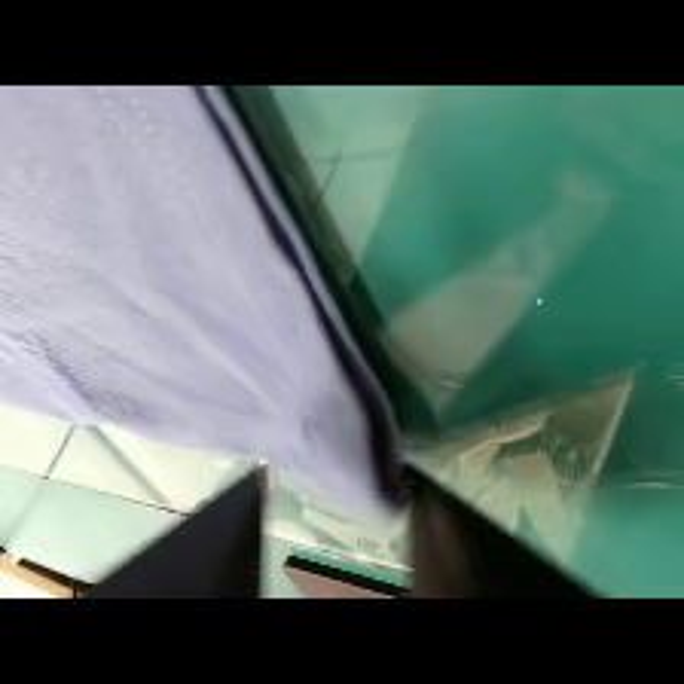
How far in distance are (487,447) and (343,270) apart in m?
0.058

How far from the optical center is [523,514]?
7.13 inches

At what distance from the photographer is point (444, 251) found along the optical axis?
0.403 feet

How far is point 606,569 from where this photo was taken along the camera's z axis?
7.36 inches

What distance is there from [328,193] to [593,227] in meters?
0.045

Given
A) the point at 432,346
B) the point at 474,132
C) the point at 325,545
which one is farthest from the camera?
the point at 325,545

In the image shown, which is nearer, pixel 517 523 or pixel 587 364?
pixel 587 364

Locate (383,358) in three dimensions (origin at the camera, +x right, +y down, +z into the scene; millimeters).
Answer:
(19, -5, 154)

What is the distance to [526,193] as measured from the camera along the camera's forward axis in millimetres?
107

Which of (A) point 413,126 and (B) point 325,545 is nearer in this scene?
(A) point 413,126

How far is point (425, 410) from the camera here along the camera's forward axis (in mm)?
162

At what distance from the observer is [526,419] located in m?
0.150

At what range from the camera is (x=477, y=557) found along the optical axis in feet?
0.391

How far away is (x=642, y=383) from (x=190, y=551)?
86 millimetres

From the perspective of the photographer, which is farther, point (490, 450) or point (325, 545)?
point (325, 545)

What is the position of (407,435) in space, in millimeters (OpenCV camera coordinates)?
(27, 14, 173)

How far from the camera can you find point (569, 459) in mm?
155

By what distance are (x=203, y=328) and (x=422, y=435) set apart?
60mm

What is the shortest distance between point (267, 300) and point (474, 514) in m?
0.062

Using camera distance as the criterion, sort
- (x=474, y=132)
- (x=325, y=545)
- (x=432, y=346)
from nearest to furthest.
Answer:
1. (x=474, y=132)
2. (x=432, y=346)
3. (x=325, y=545)

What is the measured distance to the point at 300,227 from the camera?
13.4cm

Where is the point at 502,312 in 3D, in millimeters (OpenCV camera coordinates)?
(38, -12, 128)

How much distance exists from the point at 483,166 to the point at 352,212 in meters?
0.026
